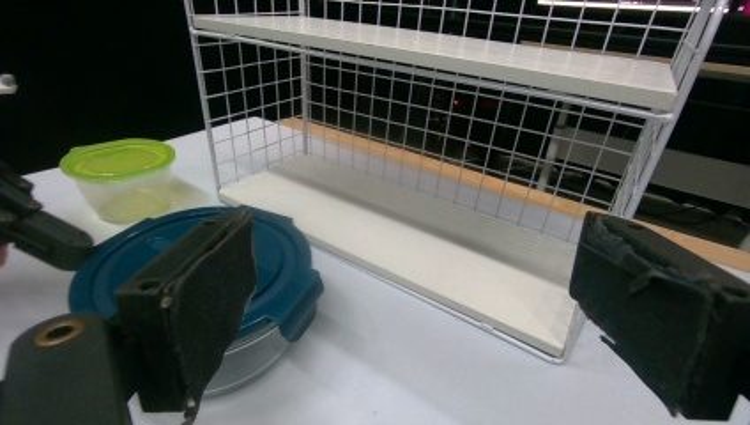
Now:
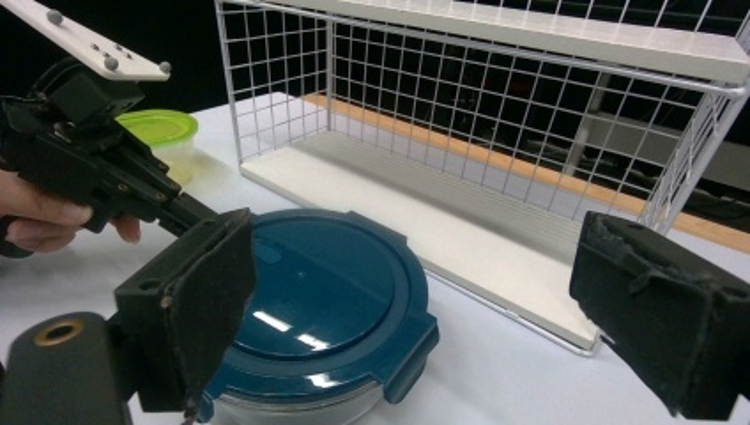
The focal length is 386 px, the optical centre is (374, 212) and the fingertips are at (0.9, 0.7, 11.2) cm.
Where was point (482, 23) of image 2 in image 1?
[446, 57]
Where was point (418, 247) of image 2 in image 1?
[393, 264]
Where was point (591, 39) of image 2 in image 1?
[543, 71]
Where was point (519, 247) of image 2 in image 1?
[492, 261]
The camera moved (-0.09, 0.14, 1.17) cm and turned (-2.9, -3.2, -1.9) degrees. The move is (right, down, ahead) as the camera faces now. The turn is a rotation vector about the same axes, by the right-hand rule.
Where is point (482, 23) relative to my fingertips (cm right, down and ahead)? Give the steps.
Same point in image 1: (446, 57)
Lens distortion: small
Corrected for the turn = (446, 57) rotated by (2.9, 3.2, 1.9) degrees = (476, 35)
Disparity in y = 35 - 23 = 12 px
Pixels from centre = 35 - 212 = -177 px
Depth = (focal length * move down - pixels from centre * move ahead) / disparity = (386 * 0.14 - (-177) * 1.17) / 12 = (54.04 - (-207.09)) / 12 = 261.13 / 12 = 21.8 cm
Right of the camera = (x - centre x) * depth / focal length = (482 - 374) * 21.8 / 386 = 6.1 cm
Down from the camera = (y - centre y) * depth / focal length = (23 - 212) * 21.8 / 386 = -10.7 cm
From the fingertips = (right, down, depth) - fingertips = (6.1, -10.7, 21.8) - (0.9, 0.7, 11.2) = (5.2, -11.4, 10.6) cm
Between the fingers? no
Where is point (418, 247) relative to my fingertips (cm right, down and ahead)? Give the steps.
Same point in image 1: (393, 264)
Lens distortion: small
Corrected for the turn = (393, 264) rotated by (2.9, 3.2, 1.9) degrees = (413, 245)
Disparity in x = 413 - 418 = -5 px, too small to triangulate
Estimated depth: about 34.2 cm
Right of the camera = (x - centre x) * depth / focal length = (418 - 374) * 34.2 / 386 = 3.9 cm
Down from the camera = (y - centre y) * depth / focal length = (247 - 212) * 34.2 / 386 = 3.1 cm
From the fingertips = (right, down, depth) - fingertips = (3.9, 3.1, 34.2) - (0.9, 0.7, 11.2) = (3.0, 2.4, 23.0) cm
Between the fingers? no
